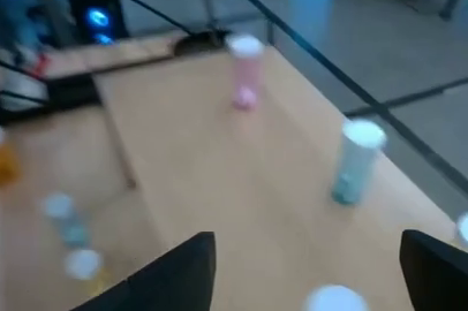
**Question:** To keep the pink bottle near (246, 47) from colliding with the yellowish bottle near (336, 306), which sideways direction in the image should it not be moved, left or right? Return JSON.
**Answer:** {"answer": "right"}

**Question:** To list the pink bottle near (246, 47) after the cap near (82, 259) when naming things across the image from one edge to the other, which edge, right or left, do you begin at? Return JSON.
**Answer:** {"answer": "left"}

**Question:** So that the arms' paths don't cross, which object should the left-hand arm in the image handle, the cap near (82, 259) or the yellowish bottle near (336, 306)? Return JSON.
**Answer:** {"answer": "the cap"}

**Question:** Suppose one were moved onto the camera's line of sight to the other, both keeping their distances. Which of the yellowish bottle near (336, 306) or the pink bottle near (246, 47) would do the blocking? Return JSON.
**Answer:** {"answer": "the yellowish bottle"}

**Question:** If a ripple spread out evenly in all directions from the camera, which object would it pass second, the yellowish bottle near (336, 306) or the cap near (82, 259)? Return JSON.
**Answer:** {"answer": "the cap"}

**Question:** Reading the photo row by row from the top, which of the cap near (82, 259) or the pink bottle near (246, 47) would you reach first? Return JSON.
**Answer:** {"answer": "the pink bottle"}

